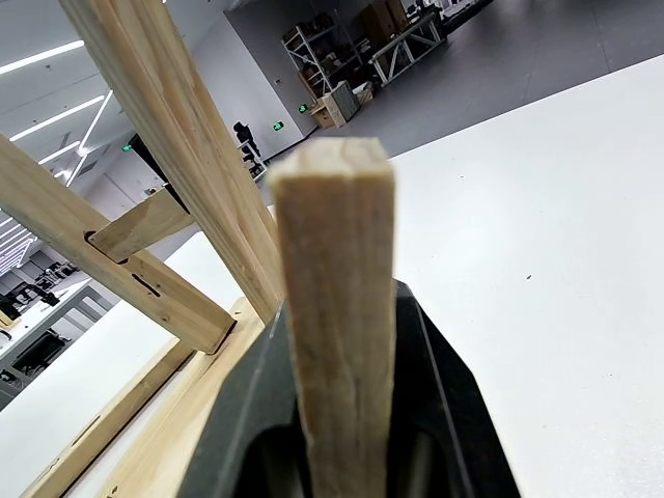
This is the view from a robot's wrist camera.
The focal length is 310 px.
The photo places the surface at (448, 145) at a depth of three hundred eighty-one millimetres.
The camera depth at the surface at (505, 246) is two hundred five millimetres.
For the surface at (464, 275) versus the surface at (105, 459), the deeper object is the surface at (105, 459).
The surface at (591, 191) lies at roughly one hundred ninety-eight millimetres from the camera.
